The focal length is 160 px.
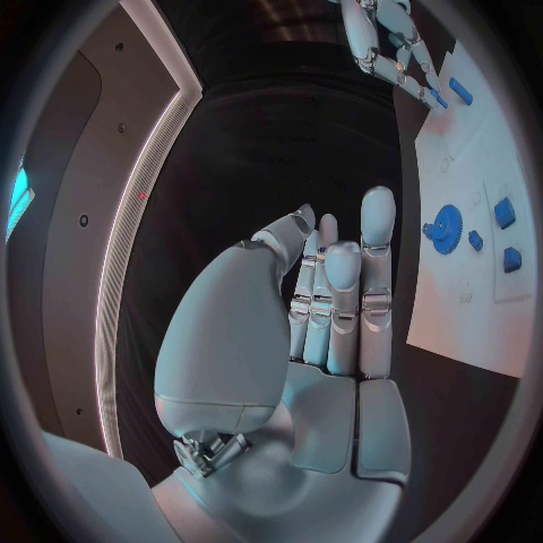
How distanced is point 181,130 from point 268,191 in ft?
4.018

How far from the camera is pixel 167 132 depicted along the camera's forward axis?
40.14 inches

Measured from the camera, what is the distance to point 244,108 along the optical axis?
34.08 inches

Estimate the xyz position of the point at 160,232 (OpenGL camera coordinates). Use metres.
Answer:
(-0.802, 0.234, -0.904)

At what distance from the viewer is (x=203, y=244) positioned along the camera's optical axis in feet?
2.526

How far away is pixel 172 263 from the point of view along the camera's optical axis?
0.820 metres

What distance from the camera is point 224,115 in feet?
3.005

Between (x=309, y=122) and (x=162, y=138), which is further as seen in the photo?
(x=162, y=138)

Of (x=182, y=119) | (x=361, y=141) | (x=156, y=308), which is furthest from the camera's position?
(x=182, y=119)

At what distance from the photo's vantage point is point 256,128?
799 mm

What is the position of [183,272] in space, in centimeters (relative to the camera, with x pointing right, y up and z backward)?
(-50.4, 0.8, -78.4)

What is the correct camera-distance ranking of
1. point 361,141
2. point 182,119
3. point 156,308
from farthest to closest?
point 182,119
point 156,308
point 361,141

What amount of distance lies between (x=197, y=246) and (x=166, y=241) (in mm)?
301

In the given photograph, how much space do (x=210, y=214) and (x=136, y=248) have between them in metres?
0.833

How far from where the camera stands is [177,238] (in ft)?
2.757

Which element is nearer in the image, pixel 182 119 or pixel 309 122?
pixel 309 122

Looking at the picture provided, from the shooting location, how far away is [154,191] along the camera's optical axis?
3.368 feet

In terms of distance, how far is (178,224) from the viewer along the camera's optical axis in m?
0.856

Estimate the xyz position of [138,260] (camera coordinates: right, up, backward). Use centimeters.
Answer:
(-107.0, 8.3, -94.6)

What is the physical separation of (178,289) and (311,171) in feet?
2.832

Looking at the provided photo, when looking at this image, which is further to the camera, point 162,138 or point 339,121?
point 162,138

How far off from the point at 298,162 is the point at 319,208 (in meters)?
0.239

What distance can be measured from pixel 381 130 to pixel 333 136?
29.7 cm
